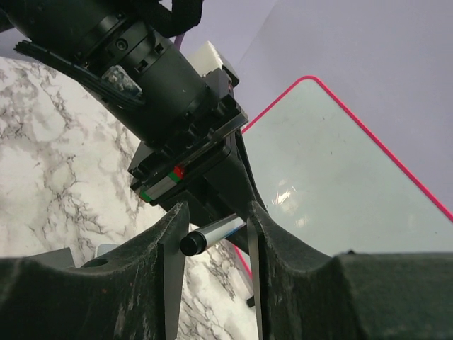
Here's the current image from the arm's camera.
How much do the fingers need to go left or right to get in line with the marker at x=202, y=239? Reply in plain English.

Estimate: 0.006 meters to the left.

